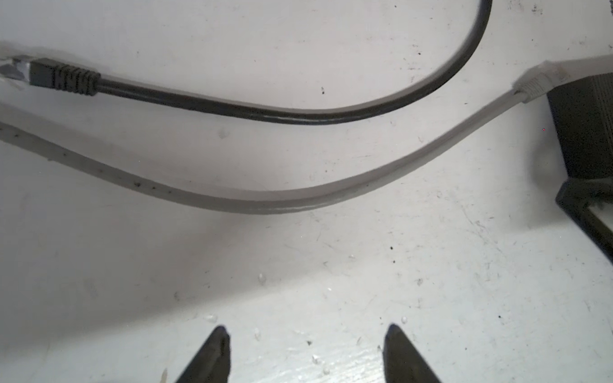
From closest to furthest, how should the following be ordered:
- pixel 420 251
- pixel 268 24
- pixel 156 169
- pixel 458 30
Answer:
pixel 156 169 < pixel 268 24 < pixel 420 251 < pixel 458 30

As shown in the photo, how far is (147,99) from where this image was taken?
0.456 ft

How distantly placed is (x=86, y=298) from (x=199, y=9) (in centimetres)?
13.8

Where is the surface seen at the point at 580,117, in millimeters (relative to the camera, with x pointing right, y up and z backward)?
(192, 49, -210)

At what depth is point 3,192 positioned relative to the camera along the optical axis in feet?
0.41

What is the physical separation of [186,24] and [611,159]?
0.28 meters

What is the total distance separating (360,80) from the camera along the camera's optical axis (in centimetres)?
17.8

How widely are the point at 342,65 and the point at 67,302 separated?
0.17 m

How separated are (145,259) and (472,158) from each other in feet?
0.65

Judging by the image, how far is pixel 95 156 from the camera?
5.32 inches

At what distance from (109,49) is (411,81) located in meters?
0.17

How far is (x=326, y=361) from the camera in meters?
0.16

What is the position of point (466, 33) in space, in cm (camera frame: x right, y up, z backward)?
(11.2, 10.4, -20.5)

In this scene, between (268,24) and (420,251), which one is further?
(420,251)

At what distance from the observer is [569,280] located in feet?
0.71

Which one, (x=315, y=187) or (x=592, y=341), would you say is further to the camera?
(x=592, y=341)

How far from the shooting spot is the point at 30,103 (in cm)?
12.9

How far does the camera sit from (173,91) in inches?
5.75

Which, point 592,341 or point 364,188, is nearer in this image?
point 364,188

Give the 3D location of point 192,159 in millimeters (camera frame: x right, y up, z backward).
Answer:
(-56, 15, -147)

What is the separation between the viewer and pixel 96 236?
134 millimetres

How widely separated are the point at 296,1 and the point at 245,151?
8.8 centimetres

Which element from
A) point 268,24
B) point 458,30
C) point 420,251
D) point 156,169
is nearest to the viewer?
point 156,169
